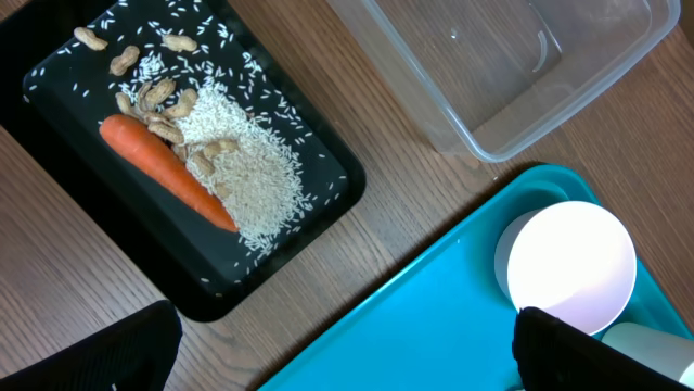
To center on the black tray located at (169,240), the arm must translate left.
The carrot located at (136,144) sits 26 cm from the gripper's fingertips.
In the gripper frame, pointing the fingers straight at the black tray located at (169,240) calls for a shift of 16 cm left and 10 cm down.
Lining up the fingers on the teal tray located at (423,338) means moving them 7 cm right and 20 cm down.
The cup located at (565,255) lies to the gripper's right.
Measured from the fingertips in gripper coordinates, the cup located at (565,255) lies 21 cm right, 12 cm down and 20 cm forward.
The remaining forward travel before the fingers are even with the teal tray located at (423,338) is 17 cm.
